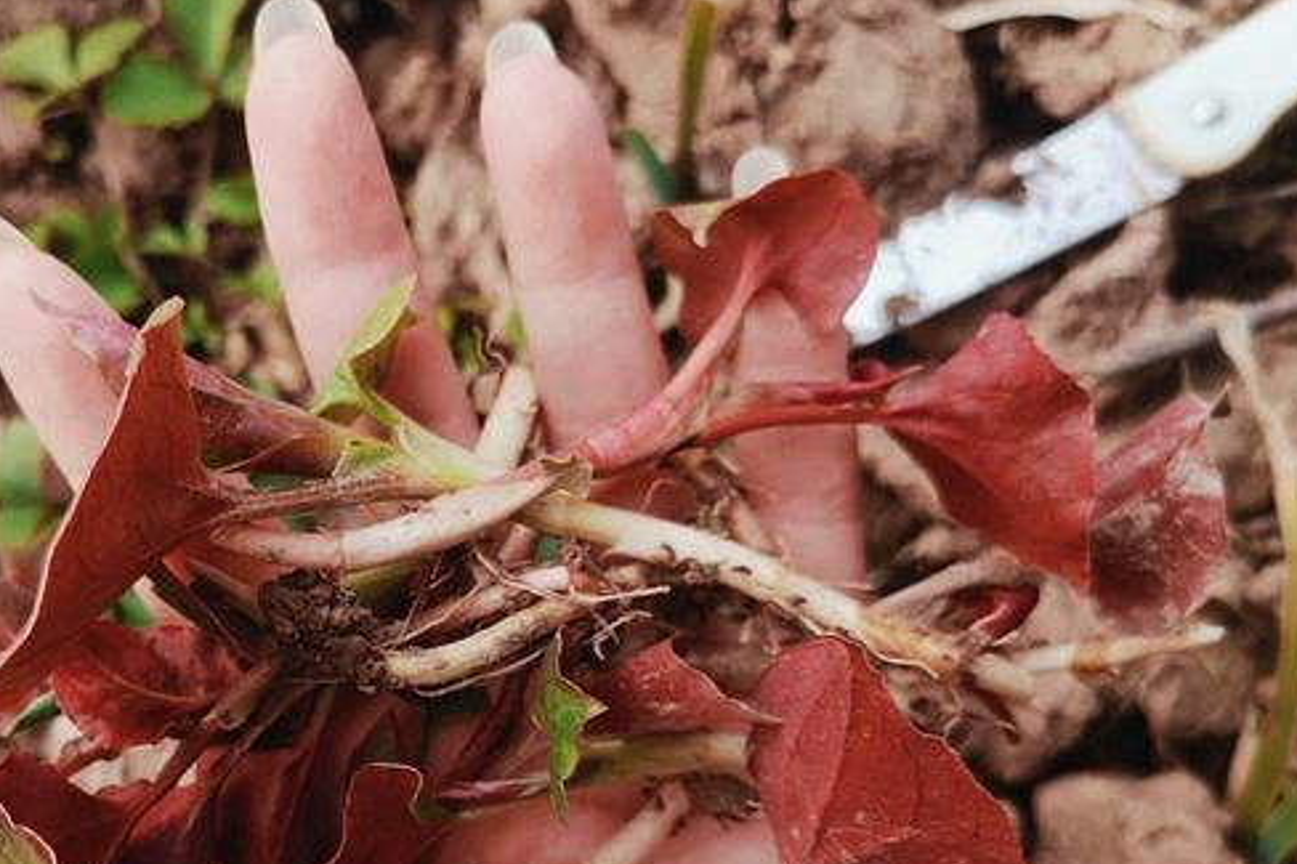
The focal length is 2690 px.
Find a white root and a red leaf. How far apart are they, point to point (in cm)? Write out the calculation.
White root: at (777, 591), depth ≈ 35.3 cm
Red leaf: at (83, 546), depth ≈ 30.7 cm
Gap across the image ≈ 8.5 cm
Depth gap = 35.3 - 30.7 = 4.6 cm
Distance = √(gap across the image² + depth gap²) = √(8.5² + 4.6²) = 9.7 cm
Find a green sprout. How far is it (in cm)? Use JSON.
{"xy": [1277, 735], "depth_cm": 38.8}
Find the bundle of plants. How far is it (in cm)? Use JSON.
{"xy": [498, 703], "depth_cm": 35.9}
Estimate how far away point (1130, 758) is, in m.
0.421
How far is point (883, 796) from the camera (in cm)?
32.7
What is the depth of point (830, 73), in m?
0.419
